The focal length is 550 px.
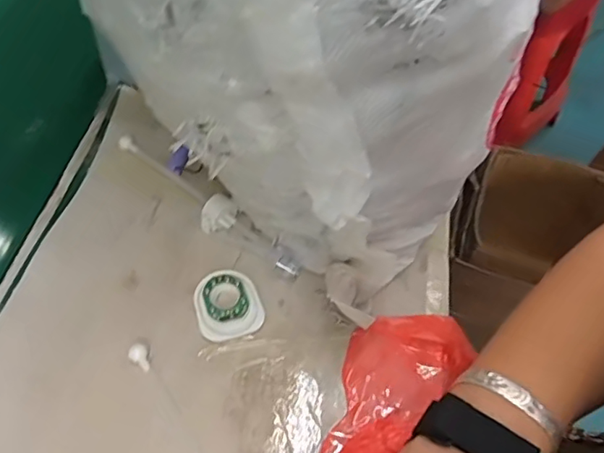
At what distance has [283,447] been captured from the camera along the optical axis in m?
0.359

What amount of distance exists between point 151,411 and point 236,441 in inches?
2.40

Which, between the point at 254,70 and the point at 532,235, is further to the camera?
the point at 532,235

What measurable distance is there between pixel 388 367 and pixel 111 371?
19.5 centimetres

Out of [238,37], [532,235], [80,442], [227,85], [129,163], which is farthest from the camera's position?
[532,235]

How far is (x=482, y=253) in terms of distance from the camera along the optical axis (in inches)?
39.31

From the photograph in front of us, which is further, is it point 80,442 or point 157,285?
point 157,285

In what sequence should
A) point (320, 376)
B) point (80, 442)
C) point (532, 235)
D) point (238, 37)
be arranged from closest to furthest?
point (238, 37)
point (80, 442)
point (320, 376)
point (532, 235)

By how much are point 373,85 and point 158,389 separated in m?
0.243

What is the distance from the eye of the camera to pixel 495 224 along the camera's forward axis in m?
1.212

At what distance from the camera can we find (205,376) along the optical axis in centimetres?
38.2

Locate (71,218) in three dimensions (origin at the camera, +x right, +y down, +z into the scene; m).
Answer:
(-0.196, -0.007, 0.449)

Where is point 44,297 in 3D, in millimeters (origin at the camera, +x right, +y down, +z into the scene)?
(-196, 53, 399)

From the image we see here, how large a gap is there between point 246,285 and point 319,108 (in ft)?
0.578

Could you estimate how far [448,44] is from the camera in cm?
29.0

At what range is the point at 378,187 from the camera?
36.4 centimetres

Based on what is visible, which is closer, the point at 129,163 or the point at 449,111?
the point at 449,111

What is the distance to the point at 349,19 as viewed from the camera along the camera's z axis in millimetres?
271

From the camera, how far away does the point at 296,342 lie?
1.328 ft

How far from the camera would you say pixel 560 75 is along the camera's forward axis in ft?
5.375

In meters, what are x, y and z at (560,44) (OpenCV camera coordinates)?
(0.653, -0.463, 1.488)

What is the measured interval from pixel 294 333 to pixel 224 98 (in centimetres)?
18.3

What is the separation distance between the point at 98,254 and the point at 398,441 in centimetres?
26.7
